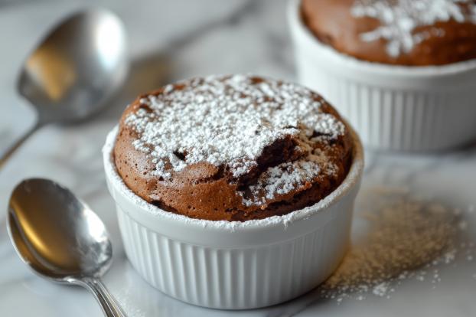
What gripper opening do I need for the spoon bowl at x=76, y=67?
41mm.
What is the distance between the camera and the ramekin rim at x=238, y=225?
356mm.
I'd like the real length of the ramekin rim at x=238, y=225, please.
81mm.
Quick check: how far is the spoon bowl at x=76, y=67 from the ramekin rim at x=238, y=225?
176mm.
